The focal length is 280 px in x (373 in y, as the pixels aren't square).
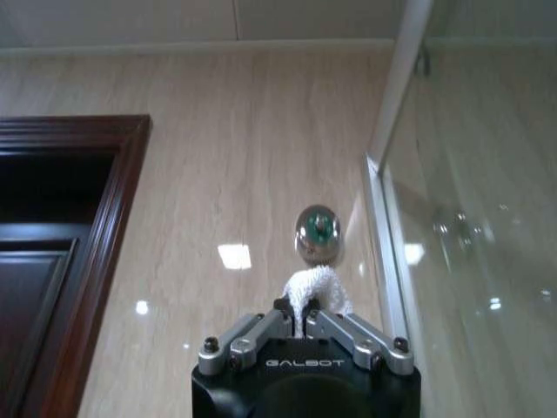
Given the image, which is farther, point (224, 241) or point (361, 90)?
point (361, 90)

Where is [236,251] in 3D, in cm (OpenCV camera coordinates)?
(-7.4, 4.9, 45.3)

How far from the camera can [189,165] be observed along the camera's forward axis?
1.725 ft

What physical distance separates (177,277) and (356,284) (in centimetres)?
27.6

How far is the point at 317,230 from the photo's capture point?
0.440m

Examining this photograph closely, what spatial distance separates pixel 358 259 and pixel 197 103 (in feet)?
1.301

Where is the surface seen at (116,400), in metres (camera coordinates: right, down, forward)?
(-0.226, 0.193, 0.377)

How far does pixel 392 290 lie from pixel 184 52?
1.899 ft

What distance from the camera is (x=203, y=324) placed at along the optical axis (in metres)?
0.412

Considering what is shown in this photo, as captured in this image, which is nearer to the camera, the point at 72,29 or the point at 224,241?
the point at 224,241

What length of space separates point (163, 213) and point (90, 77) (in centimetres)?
34.4

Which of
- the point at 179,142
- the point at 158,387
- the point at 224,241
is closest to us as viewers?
the point at 158,387

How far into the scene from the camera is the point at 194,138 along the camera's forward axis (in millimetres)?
551

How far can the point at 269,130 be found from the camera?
547 millimetres

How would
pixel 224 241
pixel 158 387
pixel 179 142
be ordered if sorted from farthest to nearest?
pixel 179 142 > pixel 224 241 > pixel 158 387

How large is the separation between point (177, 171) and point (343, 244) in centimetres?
31.4

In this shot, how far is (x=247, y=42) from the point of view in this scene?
629 mm

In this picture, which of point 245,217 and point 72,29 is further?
point 72,29

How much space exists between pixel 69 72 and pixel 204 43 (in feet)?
1.005

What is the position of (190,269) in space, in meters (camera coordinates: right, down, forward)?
(-0.146, 0.070, 0.445)

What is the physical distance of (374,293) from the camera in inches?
16.48

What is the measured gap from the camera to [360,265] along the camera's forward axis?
43.8 cm

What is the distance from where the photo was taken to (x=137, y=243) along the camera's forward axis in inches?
18.41
